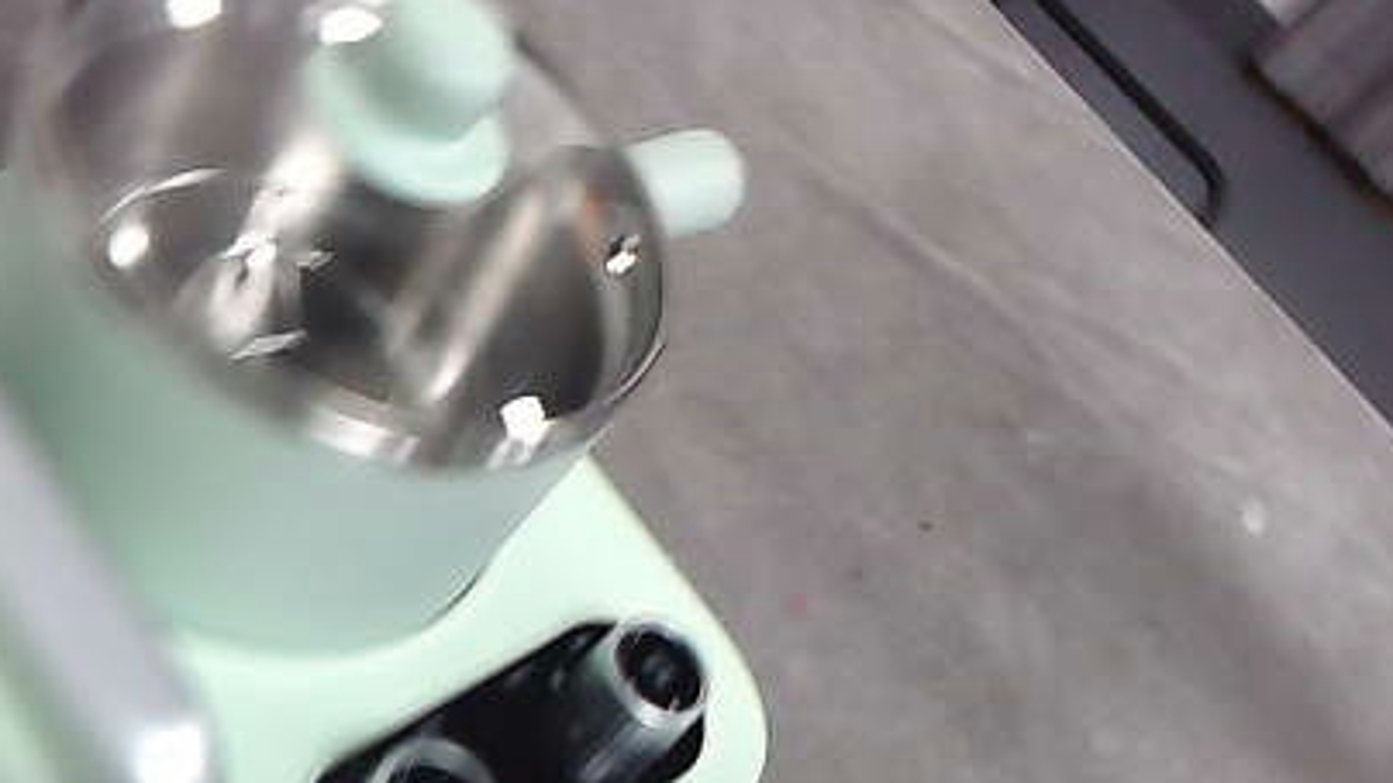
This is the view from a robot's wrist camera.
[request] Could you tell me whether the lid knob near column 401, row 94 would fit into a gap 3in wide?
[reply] Yes
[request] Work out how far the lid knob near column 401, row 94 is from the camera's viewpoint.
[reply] 13.2in
